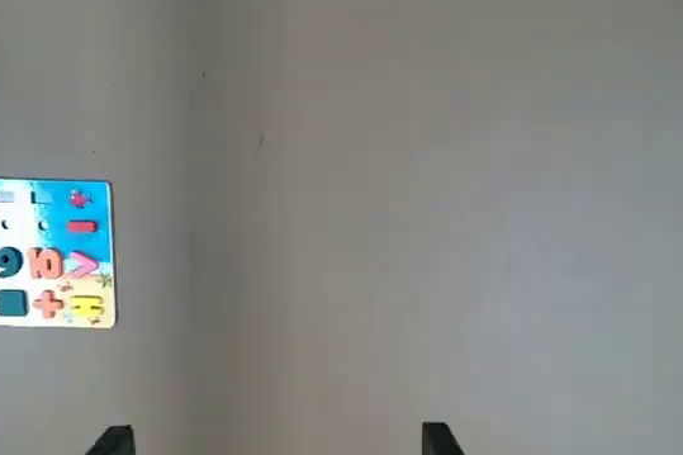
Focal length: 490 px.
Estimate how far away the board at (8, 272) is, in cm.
60.1
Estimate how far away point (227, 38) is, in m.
0.54
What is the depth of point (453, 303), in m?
0.59
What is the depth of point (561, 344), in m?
0.59
